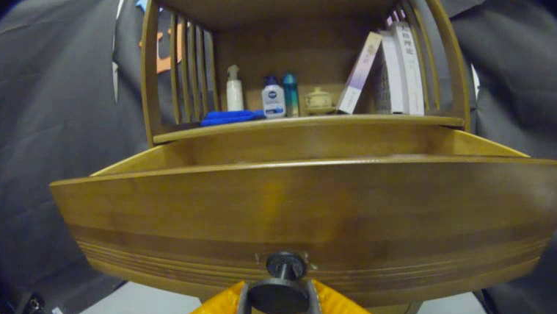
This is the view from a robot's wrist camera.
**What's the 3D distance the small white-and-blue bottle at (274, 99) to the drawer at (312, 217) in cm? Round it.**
56cm.

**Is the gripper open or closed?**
It's hard to tell, because the dark knob hides the space between the gripper's fingers.

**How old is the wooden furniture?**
The photo can't show how old the furniture is.

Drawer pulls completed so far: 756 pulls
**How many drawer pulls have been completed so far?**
756 pulls

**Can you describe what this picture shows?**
A wooden unit has its front drawer pulled out, with bottles, a small lidded pot, a box and books on the shelf behind it, and yellow-orange gripper parts at the bottom edge near the dark knob.

